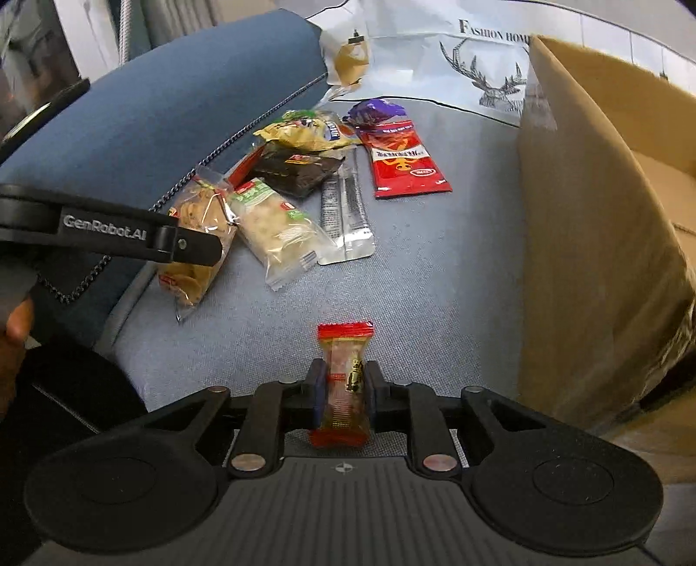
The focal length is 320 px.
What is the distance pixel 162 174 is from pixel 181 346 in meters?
0.162

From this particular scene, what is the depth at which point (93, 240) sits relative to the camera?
3.63 inches

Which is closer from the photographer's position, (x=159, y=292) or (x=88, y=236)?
(x=88, y=236)

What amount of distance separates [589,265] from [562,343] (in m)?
0.034

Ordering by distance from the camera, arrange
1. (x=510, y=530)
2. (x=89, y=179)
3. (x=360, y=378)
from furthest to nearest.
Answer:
(x=89, y=179) > (x=360, y=378) > (x=510, y=530)

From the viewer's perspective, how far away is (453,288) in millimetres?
199

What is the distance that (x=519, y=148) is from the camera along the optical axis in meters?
0.279

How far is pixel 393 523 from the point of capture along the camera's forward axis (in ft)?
0.136

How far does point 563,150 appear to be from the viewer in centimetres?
12.3

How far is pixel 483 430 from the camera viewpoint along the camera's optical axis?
67 mm

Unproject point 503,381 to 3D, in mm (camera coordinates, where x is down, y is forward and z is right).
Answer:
(49, 159, 87)

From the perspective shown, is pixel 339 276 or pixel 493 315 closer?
pixel 493 315

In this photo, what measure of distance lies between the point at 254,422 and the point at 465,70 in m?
0.571

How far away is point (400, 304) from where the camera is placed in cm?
19.8

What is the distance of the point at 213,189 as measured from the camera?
8.18 inches

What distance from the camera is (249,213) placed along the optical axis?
232 millimetres

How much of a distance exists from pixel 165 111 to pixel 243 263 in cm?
16.8

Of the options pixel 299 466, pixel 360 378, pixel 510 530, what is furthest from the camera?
pixel 360 378

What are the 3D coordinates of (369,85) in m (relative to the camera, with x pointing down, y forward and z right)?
(-0.310, 0.419, 0.037)

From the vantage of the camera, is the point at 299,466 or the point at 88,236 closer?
the point at 299,466

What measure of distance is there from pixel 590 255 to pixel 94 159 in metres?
0.309

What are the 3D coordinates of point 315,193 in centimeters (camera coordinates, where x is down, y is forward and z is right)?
(-8.8, 28.0, -2.6)

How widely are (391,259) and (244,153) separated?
9.40 inches
